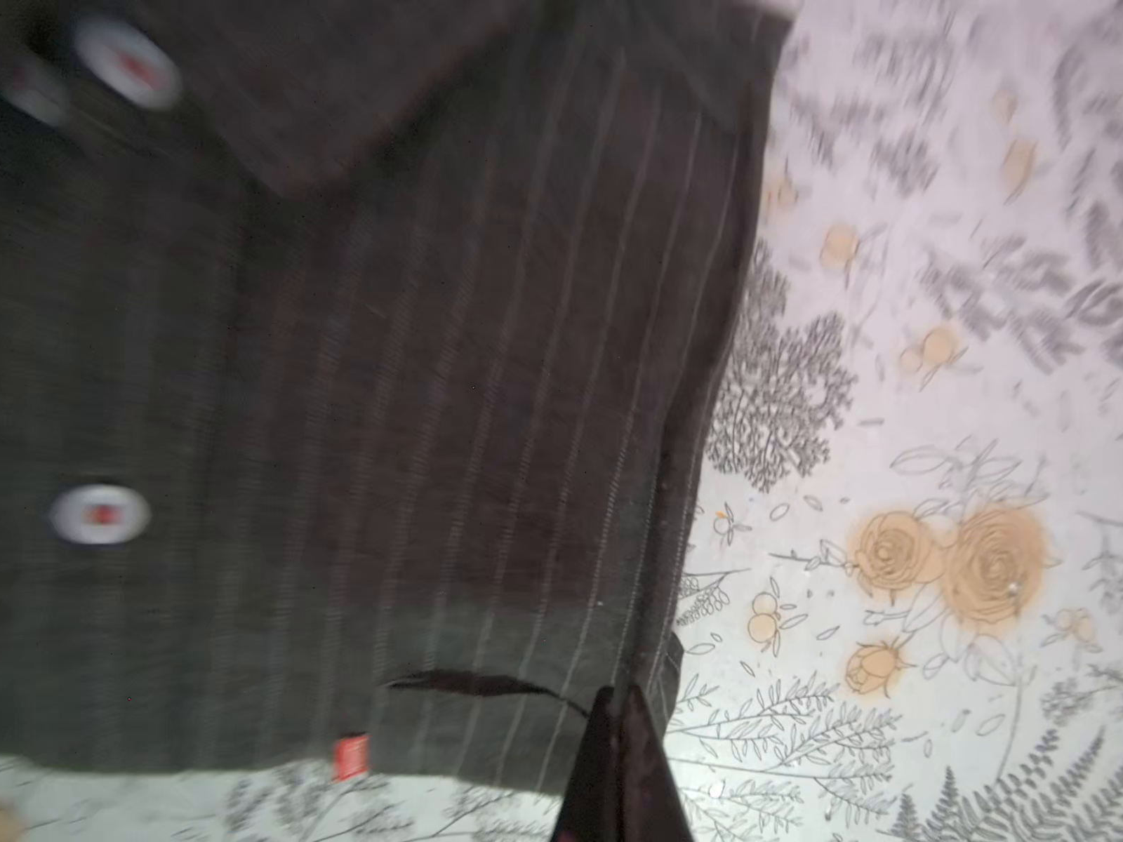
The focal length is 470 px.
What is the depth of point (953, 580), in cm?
16.4
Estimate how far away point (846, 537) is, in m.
0.156
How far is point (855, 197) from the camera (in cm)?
14.5
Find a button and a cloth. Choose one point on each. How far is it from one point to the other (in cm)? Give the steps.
Button: at (97, 513), depth ≈ 9.5 cm
Cloth: at (354, 302), depth ≈ 10.6 cm
Offset across the image ≈ 6.2 cm
Depth offset = 10.6 − 9.5 = 1.1 cm
Distance = √(offset across the image² + depth offset²) = √(6.2² + 1.1²) = 6.3 cm
